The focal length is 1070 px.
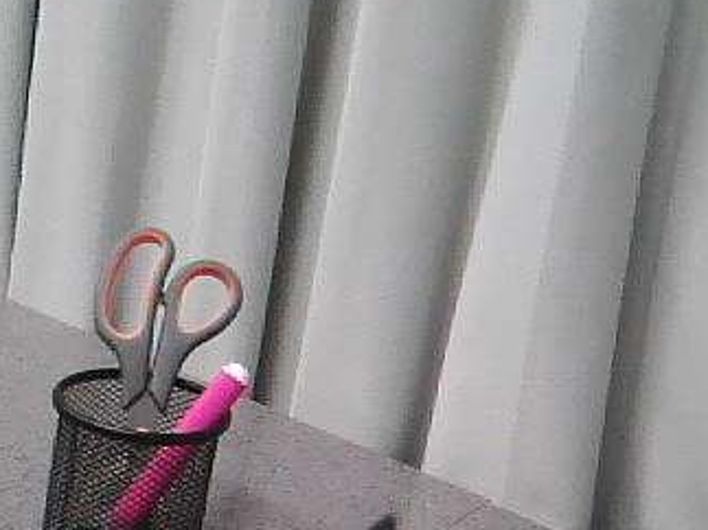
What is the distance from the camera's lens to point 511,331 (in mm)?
732

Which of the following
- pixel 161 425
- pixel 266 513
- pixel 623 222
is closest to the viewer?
pixel 161 425

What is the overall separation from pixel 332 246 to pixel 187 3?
247 millimetres

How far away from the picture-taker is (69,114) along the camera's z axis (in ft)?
2.966

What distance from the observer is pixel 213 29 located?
85.6 cm

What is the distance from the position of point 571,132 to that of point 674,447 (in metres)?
0.227

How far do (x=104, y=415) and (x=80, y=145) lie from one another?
15.98 inches

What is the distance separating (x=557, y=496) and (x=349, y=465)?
0.147 m

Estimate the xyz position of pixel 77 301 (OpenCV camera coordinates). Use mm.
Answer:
(-238, 31, 924)

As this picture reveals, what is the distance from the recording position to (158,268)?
591mm

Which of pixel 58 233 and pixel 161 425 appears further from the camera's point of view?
pixel 58 233

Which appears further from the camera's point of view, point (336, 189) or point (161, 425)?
point (336, 189)

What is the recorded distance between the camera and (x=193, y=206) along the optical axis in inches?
34.12

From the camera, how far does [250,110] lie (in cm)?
81.5

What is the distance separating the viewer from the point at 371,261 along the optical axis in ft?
2.569

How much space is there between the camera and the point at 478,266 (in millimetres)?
751

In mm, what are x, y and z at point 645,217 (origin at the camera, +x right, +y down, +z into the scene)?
(197, -31, 729)

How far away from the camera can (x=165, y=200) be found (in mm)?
903

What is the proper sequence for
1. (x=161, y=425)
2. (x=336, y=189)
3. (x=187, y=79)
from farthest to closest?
(x=187, y=79), (x=336, y=189), (x=161, y=425)

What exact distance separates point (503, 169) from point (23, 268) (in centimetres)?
45.6

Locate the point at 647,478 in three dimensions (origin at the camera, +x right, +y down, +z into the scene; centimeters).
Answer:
(20.5, 14.9, 74.2)

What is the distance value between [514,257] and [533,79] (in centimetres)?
11.7

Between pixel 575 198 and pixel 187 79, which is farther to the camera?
pixel 187 79
